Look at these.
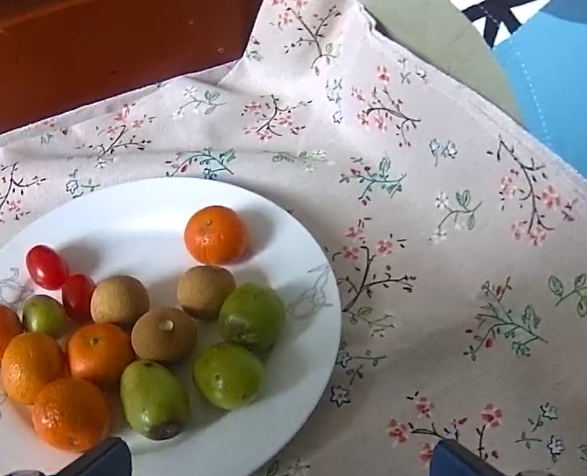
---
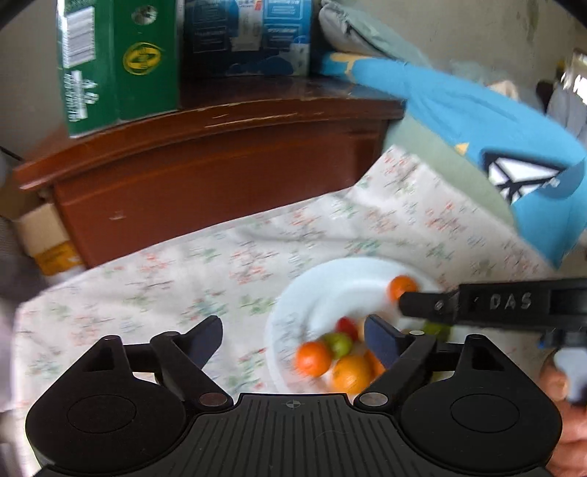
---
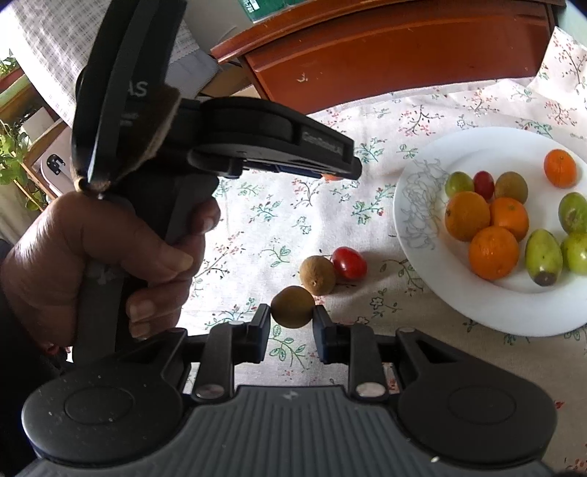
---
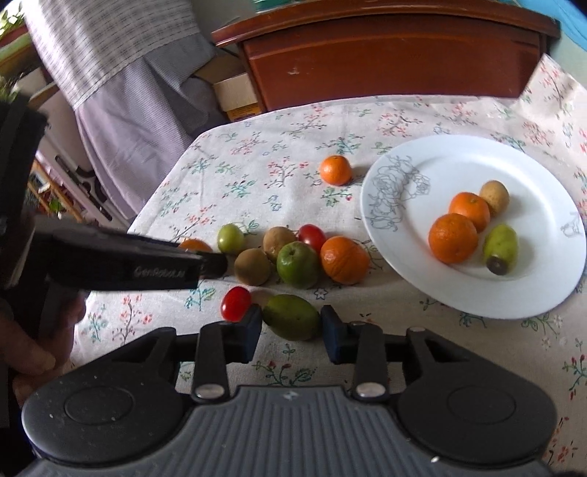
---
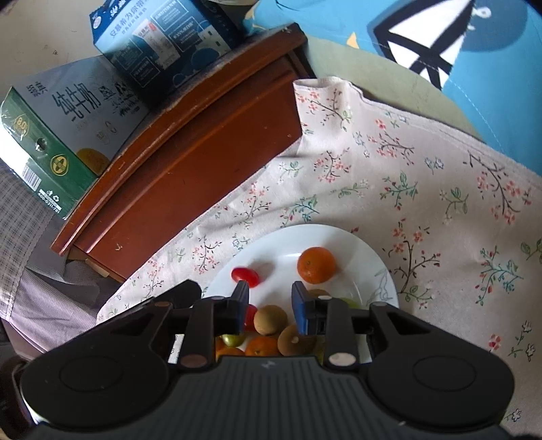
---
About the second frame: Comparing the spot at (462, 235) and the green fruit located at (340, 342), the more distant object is the spot at (462, 235).
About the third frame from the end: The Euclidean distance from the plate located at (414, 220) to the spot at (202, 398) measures 18.0 centimetres.
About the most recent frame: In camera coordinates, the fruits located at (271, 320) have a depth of 20.0 centimetres.
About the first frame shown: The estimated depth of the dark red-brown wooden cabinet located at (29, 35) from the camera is 32.3 centimetres.
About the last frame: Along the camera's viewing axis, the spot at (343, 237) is 22.0 centimetres out.
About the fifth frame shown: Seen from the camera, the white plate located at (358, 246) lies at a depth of 20.6 centimetres.
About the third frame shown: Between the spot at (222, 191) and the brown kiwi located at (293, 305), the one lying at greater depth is the spot at (222, 191).
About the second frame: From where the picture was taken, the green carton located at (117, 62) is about 15.2 centimetres away.
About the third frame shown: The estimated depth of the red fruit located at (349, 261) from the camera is 18.6 centimetres.
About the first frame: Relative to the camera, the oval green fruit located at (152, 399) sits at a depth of 19.6 centimetres.
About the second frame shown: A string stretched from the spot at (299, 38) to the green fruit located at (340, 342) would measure 48.6 centimetres.
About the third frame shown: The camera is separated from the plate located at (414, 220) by 18.4 centimetres.
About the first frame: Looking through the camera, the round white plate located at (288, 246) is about 27.8 centimetres away.
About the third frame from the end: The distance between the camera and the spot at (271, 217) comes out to 28.1 centimetres.
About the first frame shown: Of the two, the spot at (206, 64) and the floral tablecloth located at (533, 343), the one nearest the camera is the floral tablecloth located at (533, 343).
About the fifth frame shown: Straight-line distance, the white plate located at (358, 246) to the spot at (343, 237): 1.9 centimetres.
